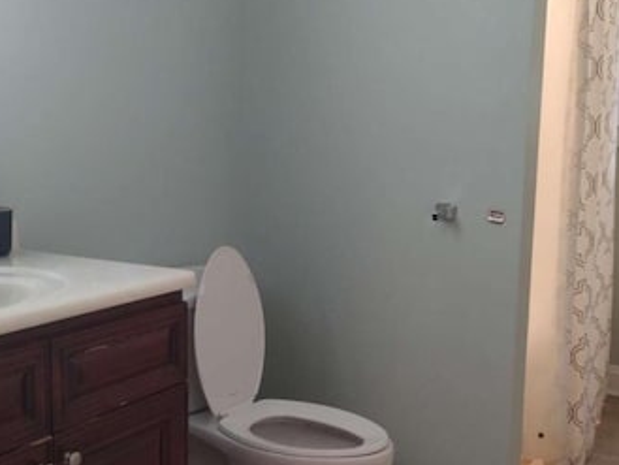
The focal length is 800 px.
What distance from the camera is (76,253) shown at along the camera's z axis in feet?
6.83

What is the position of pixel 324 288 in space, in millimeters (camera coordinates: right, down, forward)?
(48, 189, 2672)

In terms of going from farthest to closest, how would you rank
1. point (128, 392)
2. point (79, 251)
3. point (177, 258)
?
point (177, 258) > point (79, 251) > point (128, 392)

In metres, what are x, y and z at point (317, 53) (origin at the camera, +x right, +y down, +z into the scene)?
(0.02, -0.58, 2.60)

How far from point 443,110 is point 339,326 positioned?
783 mm

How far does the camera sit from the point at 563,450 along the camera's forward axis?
277 centimetres

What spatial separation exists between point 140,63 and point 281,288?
93 cm

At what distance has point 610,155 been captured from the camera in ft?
9.97

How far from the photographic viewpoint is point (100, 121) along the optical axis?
6.96 ft

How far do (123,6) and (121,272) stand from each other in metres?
0.89

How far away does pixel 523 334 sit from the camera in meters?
2.43

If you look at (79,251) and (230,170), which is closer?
(79,251)

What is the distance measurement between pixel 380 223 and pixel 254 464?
0.88 metres

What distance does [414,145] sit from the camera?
247 cm

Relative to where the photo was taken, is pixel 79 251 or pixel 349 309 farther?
pixel 349 309

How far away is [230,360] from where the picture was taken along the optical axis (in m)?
2.27

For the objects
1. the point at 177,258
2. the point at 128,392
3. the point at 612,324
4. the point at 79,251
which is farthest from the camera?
the point at 612,324

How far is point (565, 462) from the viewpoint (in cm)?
278

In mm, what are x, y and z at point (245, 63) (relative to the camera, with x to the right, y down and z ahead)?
(-221, -580, 2711)

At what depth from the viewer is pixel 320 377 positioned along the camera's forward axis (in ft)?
8.86

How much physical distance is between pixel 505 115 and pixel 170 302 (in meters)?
1.19

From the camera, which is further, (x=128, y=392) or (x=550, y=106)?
(x=550, y=106)

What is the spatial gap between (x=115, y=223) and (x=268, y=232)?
0.68m
